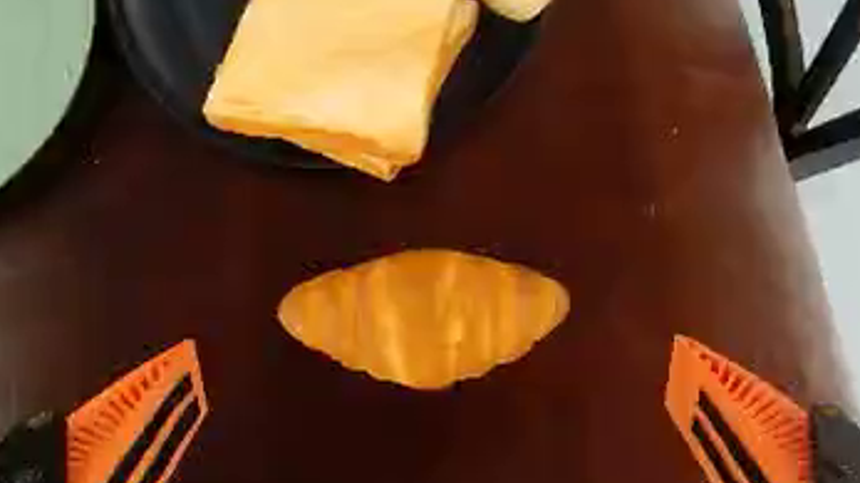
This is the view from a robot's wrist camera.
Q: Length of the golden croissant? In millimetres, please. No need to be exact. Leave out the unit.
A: 140
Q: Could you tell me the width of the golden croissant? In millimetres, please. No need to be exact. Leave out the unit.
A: 65
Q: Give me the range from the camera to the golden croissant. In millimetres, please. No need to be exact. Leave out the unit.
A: 274
